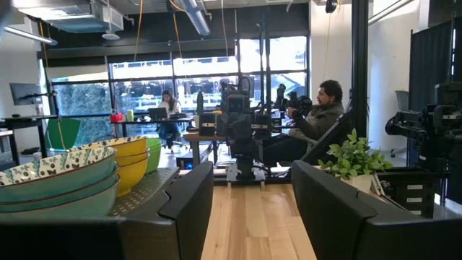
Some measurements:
shift to point the jaws at the green bowl at (36, 204) (meters; positive means right and down): -0.178, 0.070
the yellow bowl at (124, 161) z distance from camera (meters): 0.333
TCP approach distance the green bowl at (36, 204) (meters): 0.067
TCP lateral offset to the yellow bowl at (124, 161) (meters; count right as positive): -0.165
